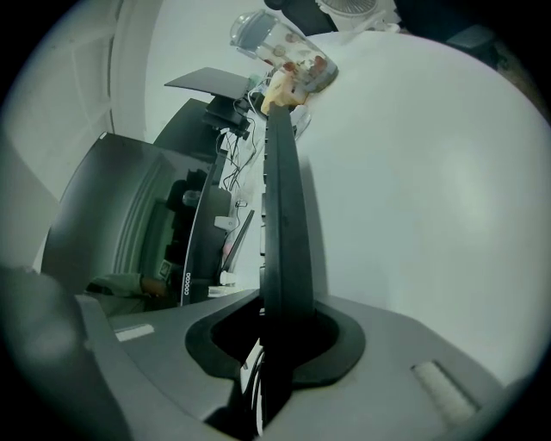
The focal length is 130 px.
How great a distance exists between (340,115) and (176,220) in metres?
0.354

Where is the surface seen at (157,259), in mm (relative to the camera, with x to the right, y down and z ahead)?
(-238, 75, 200)

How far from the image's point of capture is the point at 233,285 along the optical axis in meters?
0.289

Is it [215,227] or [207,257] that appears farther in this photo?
[215,227]

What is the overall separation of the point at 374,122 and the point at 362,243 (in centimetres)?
12.3

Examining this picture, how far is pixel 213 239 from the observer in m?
0.360

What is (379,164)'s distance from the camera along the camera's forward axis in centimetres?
9.1

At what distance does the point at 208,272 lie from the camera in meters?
0.320

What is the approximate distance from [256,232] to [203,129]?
0.812 m

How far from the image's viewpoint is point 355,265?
0.096m

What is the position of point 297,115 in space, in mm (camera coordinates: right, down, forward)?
(34, -171, 173)

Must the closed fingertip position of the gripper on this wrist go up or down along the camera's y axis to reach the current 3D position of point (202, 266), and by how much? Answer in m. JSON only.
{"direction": "down", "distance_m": 0.065}

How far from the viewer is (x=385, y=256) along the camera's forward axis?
0.078 metres

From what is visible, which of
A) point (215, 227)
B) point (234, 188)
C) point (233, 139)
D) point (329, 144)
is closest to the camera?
point (329, 144)

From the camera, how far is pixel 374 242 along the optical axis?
0.087 m

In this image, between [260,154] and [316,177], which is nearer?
[316,177]

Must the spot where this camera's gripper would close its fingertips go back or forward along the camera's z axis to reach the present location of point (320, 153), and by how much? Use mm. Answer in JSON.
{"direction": "forward", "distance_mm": 47}

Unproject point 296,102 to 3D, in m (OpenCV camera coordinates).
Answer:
(0.041, -0.242, 0.204)

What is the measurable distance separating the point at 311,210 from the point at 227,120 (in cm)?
72.5

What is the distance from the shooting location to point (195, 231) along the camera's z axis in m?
0.257

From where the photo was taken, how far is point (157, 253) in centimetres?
20.4

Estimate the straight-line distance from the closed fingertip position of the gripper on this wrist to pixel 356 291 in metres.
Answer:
0.075

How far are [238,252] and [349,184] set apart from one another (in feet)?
0.941

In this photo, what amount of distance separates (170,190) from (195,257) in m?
0.177

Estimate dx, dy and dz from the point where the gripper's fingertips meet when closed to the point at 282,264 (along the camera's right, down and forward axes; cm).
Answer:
(1.1, -2.6, -2.7)

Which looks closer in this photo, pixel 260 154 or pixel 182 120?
pixel 260 154

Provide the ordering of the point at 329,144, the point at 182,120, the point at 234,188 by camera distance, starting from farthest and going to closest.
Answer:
the point at 182,120 > the point at 234,188 > the point at 329,144
